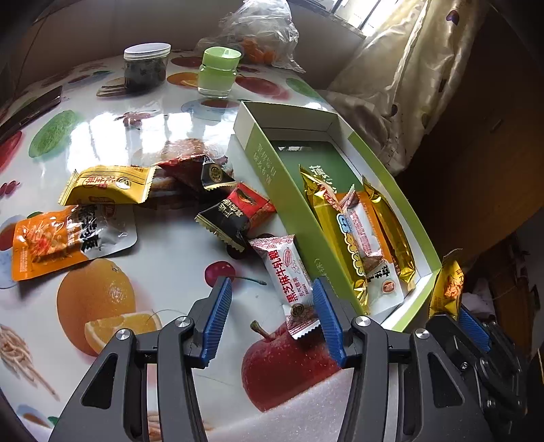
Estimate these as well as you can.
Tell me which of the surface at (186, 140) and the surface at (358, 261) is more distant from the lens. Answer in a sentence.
The surface at (186, 140) is deeper.
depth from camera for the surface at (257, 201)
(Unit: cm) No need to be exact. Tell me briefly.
Estimated at 16cm.
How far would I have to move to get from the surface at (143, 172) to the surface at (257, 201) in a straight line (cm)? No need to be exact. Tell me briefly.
Straight line: 9cm.
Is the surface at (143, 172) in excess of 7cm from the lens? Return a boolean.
true
